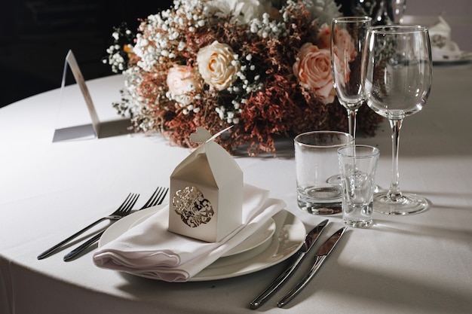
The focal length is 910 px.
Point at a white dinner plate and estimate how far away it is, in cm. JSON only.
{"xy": [233, 262], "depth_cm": 100.8}
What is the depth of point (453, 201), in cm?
120.4
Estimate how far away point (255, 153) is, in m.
1.448
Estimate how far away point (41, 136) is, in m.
1.613
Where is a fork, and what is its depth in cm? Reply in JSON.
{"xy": [149, 203], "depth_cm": 121.2}
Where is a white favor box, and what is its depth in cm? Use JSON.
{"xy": [206, 194], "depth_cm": 103.6}
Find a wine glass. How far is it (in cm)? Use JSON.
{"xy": [396, 96], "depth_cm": 113.7}
